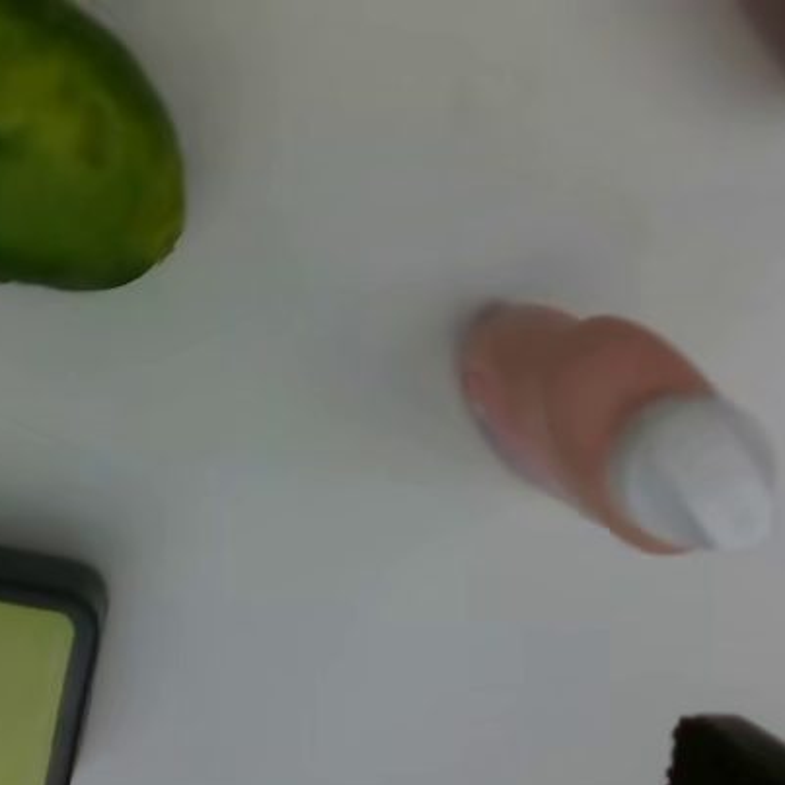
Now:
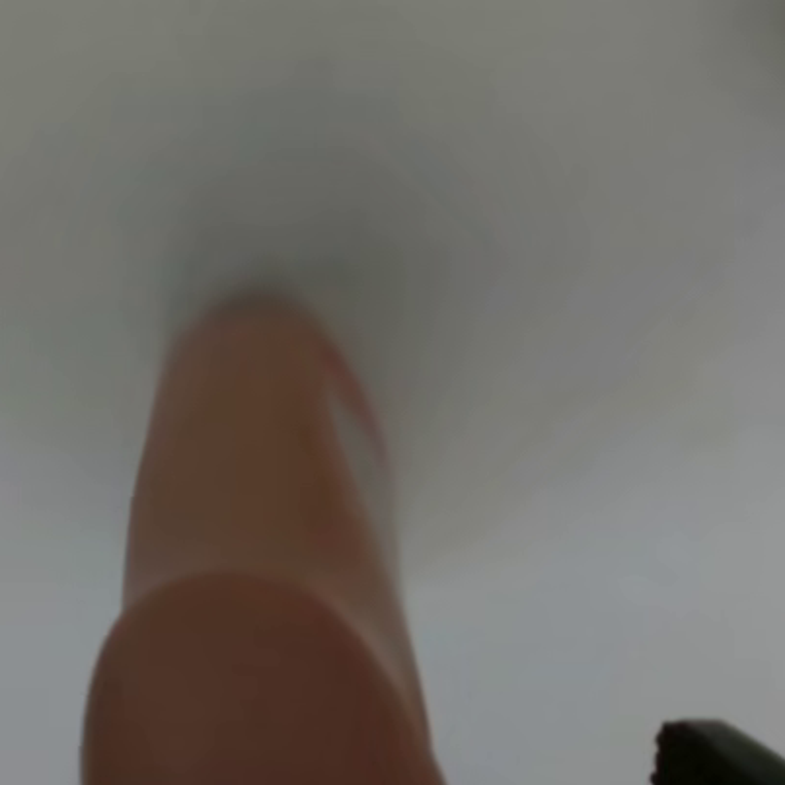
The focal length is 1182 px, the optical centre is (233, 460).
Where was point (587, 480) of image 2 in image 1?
[693, 342]
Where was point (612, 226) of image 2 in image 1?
[649, 203]
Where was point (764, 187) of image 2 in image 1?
[716, 158]
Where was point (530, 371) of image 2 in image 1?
[638, 292]
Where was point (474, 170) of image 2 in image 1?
[568, 200]
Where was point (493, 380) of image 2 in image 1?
[620, 304]
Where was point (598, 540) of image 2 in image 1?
[715, 376]
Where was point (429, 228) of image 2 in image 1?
[557, 236]
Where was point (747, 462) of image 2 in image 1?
[775, 302]
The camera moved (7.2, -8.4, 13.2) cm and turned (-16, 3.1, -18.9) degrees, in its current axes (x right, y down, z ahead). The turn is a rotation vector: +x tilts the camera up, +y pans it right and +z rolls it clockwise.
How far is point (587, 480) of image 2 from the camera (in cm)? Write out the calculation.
Match in image 1: (693, 342)
Lens distortion: small
With the camera's turn undone = (693, 342) rotated by (16, -3.1, 18.9) degrees = (711, 158)
Disparity in y = 158 - 480 = -322 px
Pixels from centre = 158 - 460 = -302 px
Depth = (focal length × move down - pixels from centre × move ahead) / disparity = (1182 × (-8.4) - (-302) × 13.2) / (-322) = (-9928.8 - (-3986.4)) / (-322) = -5942.4 / (-322) = 18.5 cm
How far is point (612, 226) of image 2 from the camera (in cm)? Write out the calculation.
Match in image 1: (649, 203)
Lens distortion: small
With the camera's turn undone = (649, 203) rotated by (16, -3.1, 18.9) degrees = (733, -2)
Disparity in y = -2 - 226 = -228 px
Pixels from centre = -2 - 460 = -462 px
Depth = (focal length × move down - pixels from centre × move ahead) / disparity = (1182 × (-8.4) - (-462) × 13.2) / (-228) = (-9928.8 - (-6098.4)) / (-228) = -3830.4 / (-228) = 16.8 cm
